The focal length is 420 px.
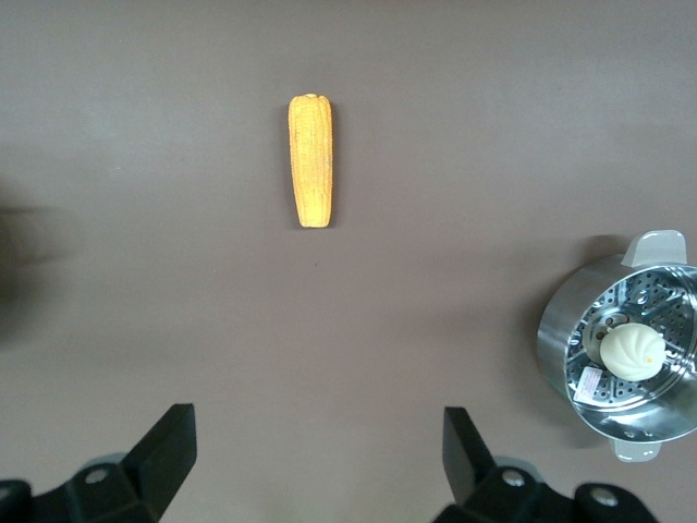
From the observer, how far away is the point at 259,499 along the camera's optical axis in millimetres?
626

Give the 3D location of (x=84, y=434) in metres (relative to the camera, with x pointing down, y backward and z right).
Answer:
(0.243, -0.594, -0.380)

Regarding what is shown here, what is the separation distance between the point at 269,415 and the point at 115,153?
0.403m

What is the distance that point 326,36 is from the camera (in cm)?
50.1

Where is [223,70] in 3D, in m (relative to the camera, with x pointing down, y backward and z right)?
(-0.232, -0.504, -0.153)

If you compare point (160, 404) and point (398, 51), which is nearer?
point (398, 51)

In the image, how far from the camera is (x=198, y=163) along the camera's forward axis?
0.525 metres

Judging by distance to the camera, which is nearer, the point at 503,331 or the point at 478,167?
the point at 478,167

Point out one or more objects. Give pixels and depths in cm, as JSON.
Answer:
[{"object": "steel steamer pot", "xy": [565, 359], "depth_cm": 51.3}, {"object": "white bun", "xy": [633, 352], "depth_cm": 54.6}]

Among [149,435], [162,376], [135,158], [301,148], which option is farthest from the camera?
[162,376]

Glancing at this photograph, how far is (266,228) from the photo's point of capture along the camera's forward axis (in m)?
0.544

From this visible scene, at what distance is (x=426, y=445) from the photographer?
0.617 m

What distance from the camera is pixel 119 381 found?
0.580 m

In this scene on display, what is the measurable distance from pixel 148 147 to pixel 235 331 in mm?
260

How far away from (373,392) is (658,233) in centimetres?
41.1

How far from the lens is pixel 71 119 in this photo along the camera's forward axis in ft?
1.668

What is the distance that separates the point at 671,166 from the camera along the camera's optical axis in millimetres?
547

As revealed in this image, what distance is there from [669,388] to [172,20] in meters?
0.814
